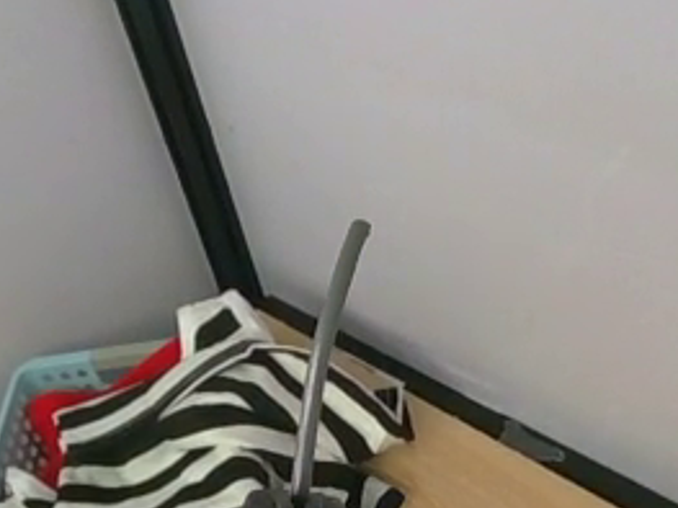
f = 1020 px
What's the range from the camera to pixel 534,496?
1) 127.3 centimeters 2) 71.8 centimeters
2
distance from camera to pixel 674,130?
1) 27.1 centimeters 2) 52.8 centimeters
2
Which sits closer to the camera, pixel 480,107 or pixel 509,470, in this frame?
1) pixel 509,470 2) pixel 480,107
2
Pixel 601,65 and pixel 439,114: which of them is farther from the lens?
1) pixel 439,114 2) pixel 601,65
1
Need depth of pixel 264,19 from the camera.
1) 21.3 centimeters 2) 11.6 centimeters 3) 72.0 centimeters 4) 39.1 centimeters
3
